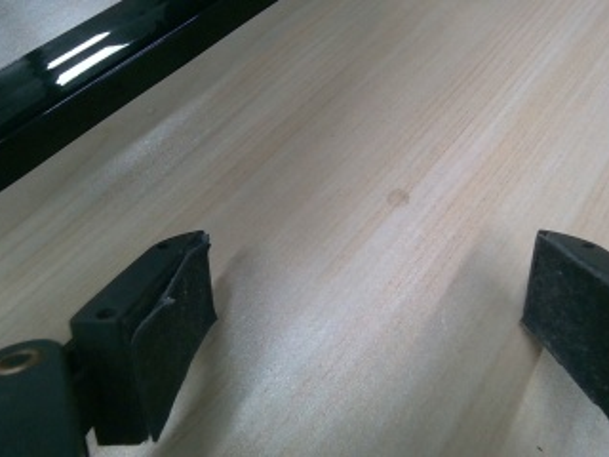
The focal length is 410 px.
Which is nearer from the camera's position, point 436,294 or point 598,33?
point 436,294

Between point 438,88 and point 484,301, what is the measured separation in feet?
0.250

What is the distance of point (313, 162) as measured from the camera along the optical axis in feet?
0.412

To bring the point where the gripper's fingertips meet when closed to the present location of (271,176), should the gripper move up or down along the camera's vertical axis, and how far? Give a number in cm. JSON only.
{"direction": "up", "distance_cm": 2.3}

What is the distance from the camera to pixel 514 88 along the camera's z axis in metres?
0.137

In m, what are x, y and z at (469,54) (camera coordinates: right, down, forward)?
(0.060, -0.063, 0.147)

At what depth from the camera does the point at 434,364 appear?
3.75 inches

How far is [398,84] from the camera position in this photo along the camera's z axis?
0.140 meters

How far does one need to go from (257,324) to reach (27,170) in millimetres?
87

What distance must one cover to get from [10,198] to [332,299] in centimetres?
9.8

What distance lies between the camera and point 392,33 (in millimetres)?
154

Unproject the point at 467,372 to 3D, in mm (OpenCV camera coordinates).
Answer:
(38, 34, 94)

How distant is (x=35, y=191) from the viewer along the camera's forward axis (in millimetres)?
126

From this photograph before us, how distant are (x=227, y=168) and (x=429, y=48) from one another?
0.284 ft

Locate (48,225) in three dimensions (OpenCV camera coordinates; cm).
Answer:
(-7.1, -0.1, 12.0)

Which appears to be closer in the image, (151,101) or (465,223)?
(465,223)

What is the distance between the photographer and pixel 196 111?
139mm

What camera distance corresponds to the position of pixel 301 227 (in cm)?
11.5

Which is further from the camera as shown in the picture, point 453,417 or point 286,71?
point 286,71

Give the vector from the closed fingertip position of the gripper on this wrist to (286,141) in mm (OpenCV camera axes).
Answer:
(-22, -35, 18)

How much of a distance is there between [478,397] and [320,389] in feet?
0.118

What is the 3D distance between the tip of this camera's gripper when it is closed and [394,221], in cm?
1.3

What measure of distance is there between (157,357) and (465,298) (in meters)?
0.073

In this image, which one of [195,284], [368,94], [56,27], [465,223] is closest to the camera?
[195,284]

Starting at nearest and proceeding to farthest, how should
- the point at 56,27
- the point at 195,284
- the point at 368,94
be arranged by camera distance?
the point at 195,284 → the point at 368,94 → the point at 56,27

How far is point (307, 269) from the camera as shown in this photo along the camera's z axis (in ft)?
0.358

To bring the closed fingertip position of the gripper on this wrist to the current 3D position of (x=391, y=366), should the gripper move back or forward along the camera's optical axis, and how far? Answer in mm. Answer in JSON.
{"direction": "back", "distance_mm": 17}
